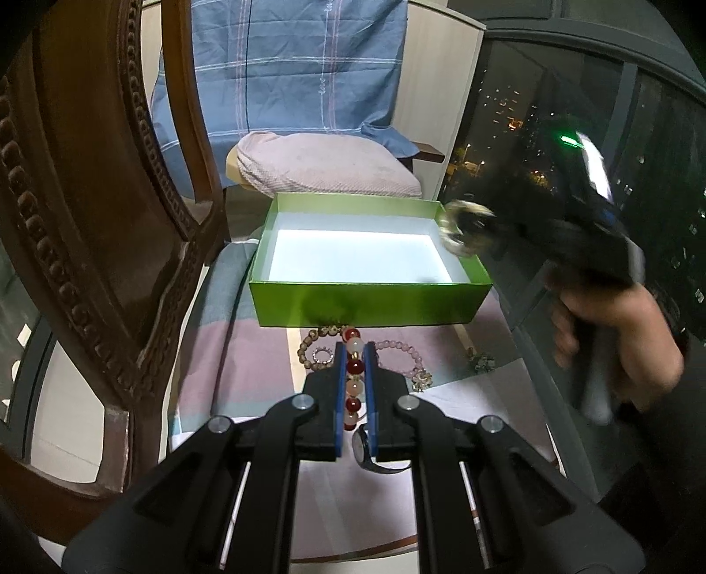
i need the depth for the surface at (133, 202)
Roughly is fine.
0.15 metres
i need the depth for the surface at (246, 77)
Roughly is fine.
0.70 metres
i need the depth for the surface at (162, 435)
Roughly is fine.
0.14 metres
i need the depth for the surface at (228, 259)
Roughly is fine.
0.34 metres
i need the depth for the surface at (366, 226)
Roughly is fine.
0.45 metres
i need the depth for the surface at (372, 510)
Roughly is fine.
0.17 metres
